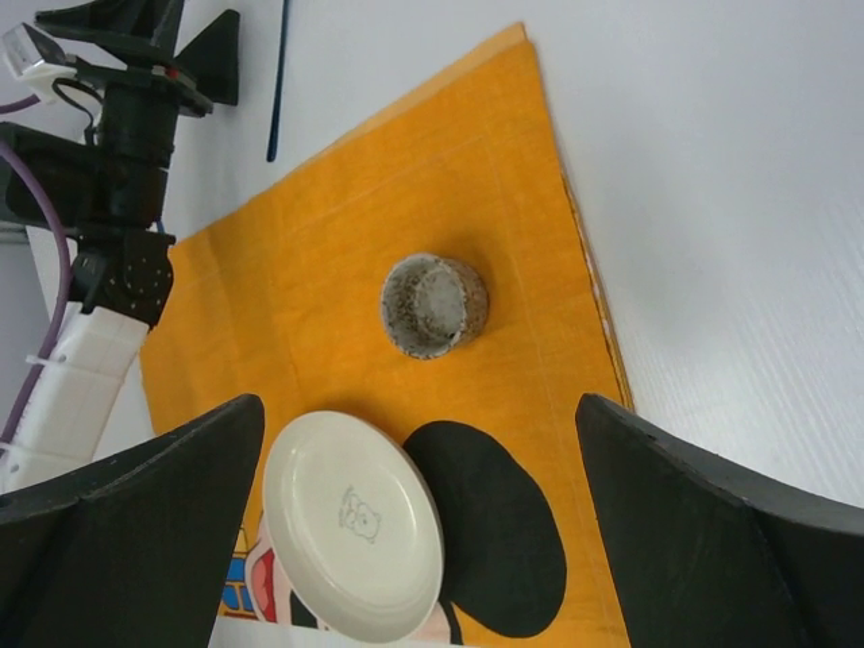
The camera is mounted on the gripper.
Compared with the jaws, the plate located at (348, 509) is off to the left.
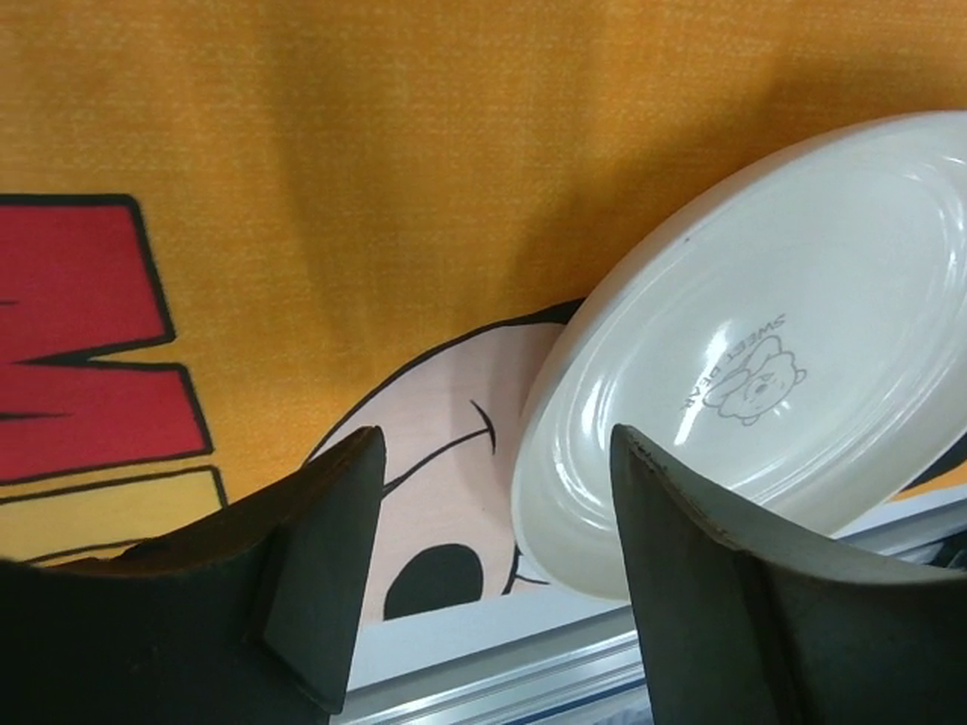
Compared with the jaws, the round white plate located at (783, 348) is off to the right.
